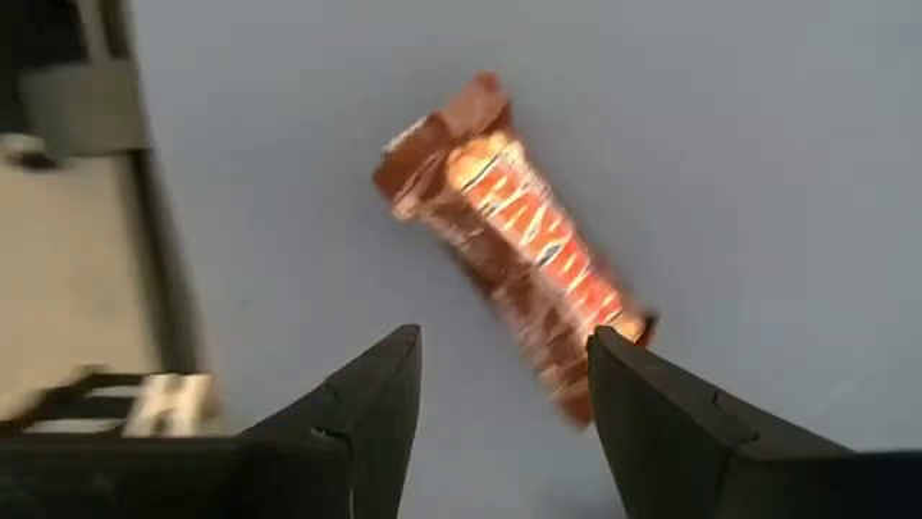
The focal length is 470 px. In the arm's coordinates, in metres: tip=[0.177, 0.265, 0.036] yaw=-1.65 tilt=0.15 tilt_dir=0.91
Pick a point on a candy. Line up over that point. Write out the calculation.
Candy: pixel (512, 247)
Going straight down, the gripper lands at: (510, 310)
Gap right in the image ≈ 0.000 m
Gap up in the image ≈ 0.018 m
Image right, in the arm's axes = (cos(yaw), sin(yaw)) = (cos(-1.65), sin(-1.65)) = (-0.079, -0.997)
Image up, in the arm's axes = (-sin(yaw), cos(yaw)) = (0.997, -0.079)
Move = gap right * image right + gap up * image up = 0.000 * (-0.079, -0.997) + 0.018 * (0.997, -0.079) = (0.018, -0.001) m
Target = tip + move = (0.177, 0.265) + (0.018, -0.001) = (0.195, 0.264) m
Length of the move = sqrt(0.018^2 + (-0.001)^2) = 0.018 m
Already lined up (within 0.02 m)? 0.018 < 0.02, so yes
